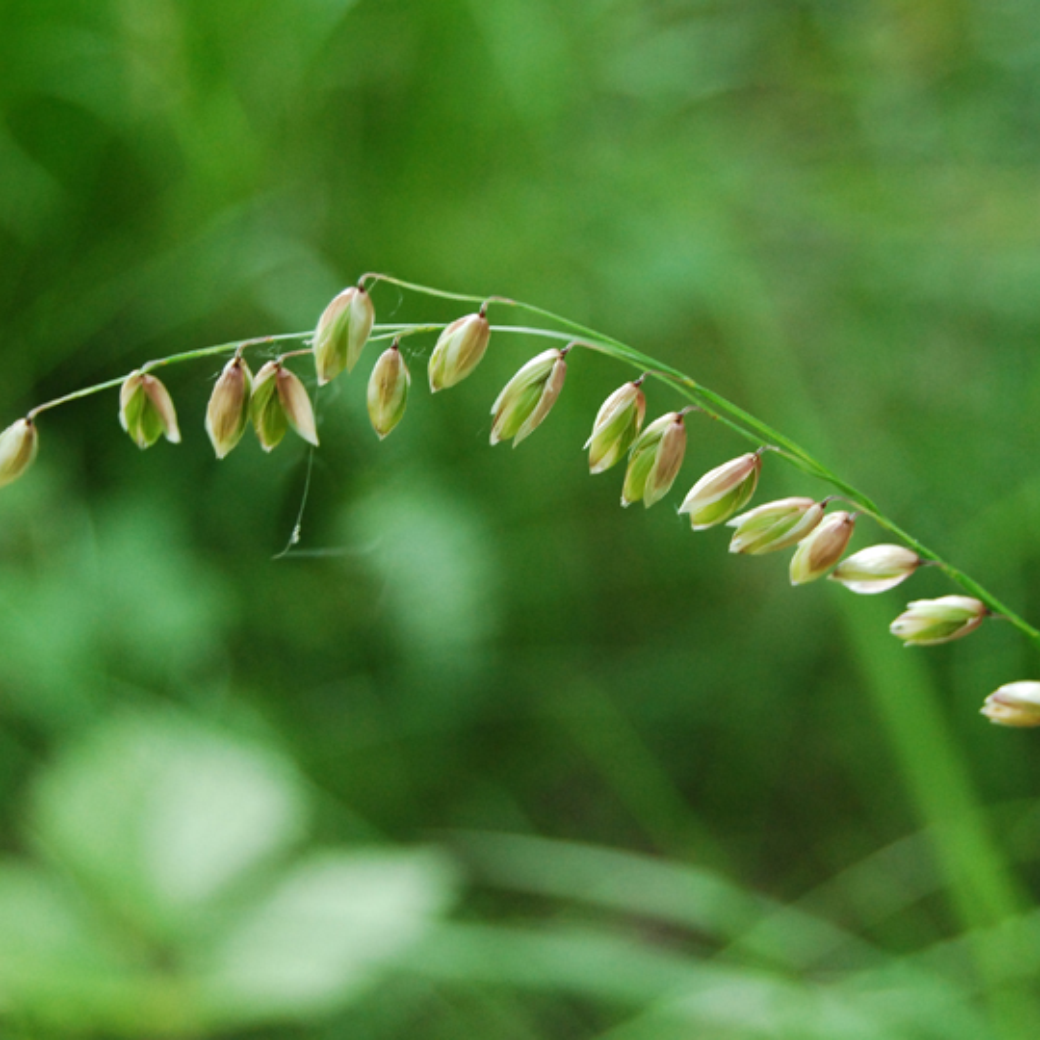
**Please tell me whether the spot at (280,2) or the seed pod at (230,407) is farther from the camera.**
The spot at (280,2).

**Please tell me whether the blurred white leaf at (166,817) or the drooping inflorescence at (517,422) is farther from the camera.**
The blurred white leaf.

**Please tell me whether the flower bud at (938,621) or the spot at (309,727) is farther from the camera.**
The spot at (309,727).

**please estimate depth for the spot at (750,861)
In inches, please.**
8.3 in.

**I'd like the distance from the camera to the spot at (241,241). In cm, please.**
21.5 cm.

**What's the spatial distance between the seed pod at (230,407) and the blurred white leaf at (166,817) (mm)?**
77 mm.

